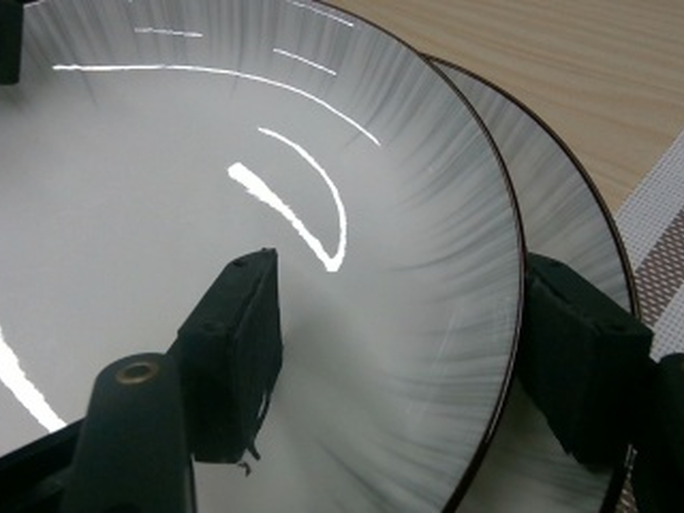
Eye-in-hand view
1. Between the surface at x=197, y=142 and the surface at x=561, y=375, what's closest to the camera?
the surface at x=561, y=375
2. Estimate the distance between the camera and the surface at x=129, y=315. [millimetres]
133 millimeters
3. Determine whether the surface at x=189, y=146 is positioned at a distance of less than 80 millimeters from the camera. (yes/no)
no
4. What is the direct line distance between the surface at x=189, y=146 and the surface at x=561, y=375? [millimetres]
145 millimeters
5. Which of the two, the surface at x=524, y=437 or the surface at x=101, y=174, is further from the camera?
the surface at x=101, y=174
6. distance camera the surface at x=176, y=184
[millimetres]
165 millimeters
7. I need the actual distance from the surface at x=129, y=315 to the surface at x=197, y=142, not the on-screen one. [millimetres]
70 millimeters
